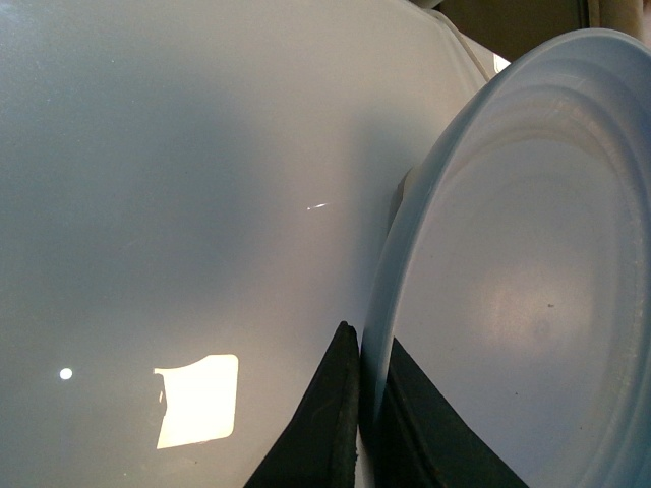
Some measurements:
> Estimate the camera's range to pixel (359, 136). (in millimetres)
approximately 435 mm
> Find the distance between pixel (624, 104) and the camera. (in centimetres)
approximately 14.7 cm
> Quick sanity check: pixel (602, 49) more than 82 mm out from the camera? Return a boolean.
true
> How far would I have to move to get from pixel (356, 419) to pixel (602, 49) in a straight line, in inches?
approximately 5.2 in
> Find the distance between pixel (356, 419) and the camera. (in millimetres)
approximately 71 mm
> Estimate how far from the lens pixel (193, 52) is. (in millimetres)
approximately 346 mm
